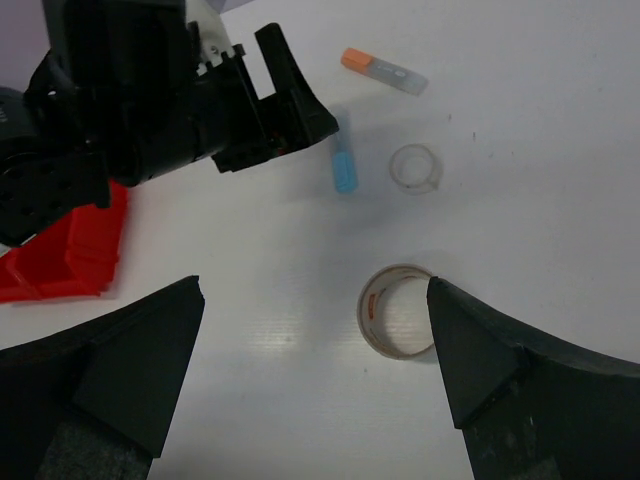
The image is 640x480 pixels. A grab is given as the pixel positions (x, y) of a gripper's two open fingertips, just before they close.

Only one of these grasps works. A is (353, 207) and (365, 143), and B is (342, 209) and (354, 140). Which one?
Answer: B

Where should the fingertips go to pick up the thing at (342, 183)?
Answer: [[327, 177], [364, 170]]

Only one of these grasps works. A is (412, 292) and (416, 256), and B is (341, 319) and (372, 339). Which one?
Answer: A

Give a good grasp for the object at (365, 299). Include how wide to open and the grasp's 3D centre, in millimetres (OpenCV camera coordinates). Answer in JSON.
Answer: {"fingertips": [[353, 311], [388, 310]], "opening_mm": 36, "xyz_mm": [42, 73, 389]}

